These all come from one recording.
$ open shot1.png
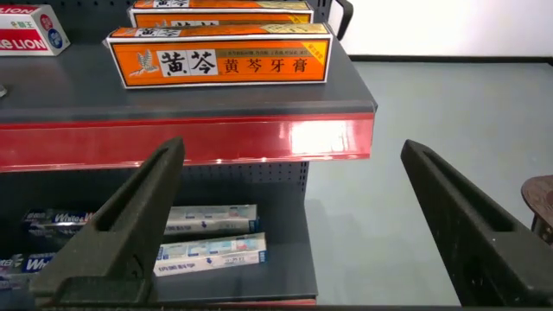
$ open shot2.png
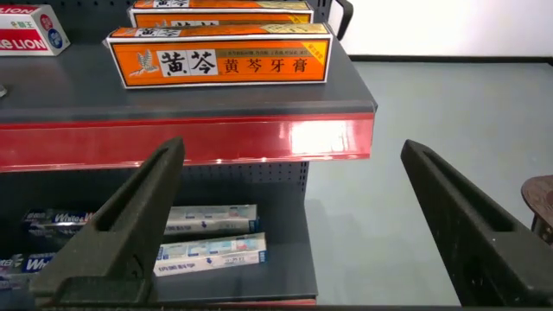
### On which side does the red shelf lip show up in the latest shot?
Left.

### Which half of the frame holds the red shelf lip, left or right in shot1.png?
Left.

